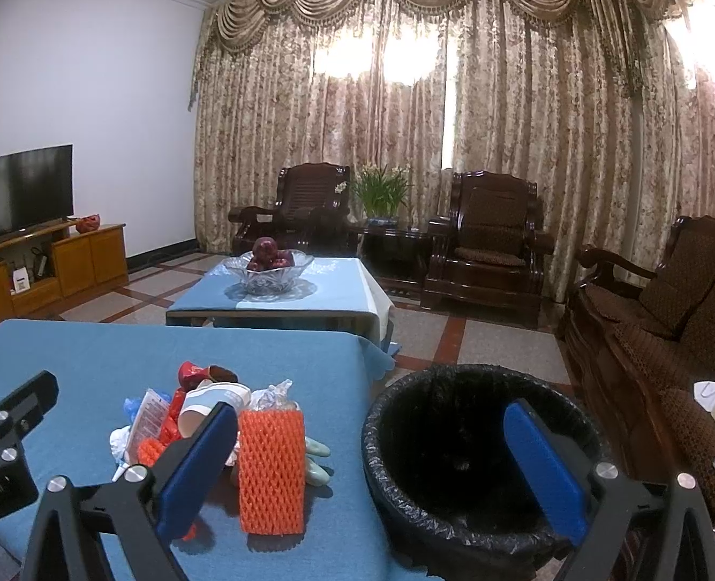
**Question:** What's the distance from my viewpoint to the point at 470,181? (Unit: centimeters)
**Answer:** 254.3 centimeters from the camera.

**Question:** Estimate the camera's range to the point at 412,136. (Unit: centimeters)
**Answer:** About 269.0 centimeters.

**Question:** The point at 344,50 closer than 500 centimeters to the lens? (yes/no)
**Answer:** yes

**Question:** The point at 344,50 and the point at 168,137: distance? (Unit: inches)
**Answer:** Approximately 89.3 inches.

